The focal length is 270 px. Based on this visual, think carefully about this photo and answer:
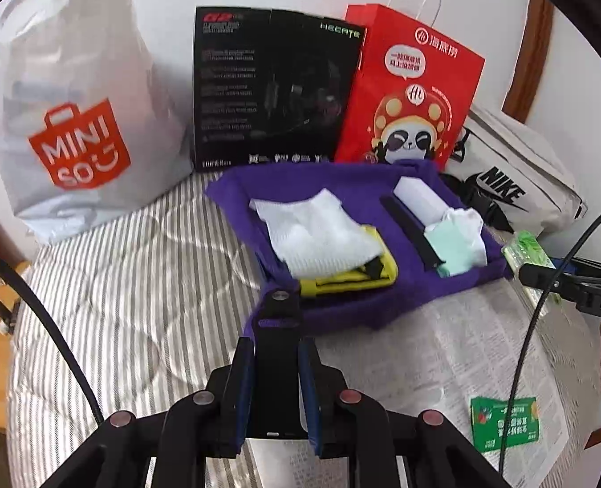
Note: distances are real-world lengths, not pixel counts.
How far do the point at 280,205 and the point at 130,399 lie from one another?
9.02 inches

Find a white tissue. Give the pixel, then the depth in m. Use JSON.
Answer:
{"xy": [315, 234], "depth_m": 0.241}

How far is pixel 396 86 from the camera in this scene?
33.7 centimetres

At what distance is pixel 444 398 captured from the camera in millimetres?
191

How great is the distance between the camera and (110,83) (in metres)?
0.156

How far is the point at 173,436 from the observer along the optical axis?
52 millimetres

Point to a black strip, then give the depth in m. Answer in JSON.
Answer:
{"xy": [411, 230], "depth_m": 0.330}

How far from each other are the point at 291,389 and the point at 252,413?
2.0cm

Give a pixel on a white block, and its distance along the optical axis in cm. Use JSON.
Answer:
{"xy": [420, 199], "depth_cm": 35.3}

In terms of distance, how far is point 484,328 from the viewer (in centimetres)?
25.2

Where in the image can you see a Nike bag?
(515, 181)

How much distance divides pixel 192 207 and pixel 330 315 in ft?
0.705

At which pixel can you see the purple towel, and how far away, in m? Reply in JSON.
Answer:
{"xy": [342, 305], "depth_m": 0.203}

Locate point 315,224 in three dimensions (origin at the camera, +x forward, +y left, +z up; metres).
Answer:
(0.252, -0.014, 0.018)

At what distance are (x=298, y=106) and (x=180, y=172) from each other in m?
0.179

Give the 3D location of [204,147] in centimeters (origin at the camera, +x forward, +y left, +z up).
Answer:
(33.2, 12.4, 13.2)

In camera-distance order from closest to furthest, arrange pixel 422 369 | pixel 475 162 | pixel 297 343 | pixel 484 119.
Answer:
1. pixel 297 343
2. pixel 422 369
3. pixel 484 119
4. pixel 475 162

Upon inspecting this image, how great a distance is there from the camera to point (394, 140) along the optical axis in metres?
0.394

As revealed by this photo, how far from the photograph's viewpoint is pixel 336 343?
21.6cm

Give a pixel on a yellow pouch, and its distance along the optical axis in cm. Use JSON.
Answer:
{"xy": [346, 279], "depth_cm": 24.1}

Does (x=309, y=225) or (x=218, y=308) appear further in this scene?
(x=309, y=225)

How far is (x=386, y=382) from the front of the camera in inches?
7.76

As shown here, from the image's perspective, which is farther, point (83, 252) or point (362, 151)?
point (362, 151)
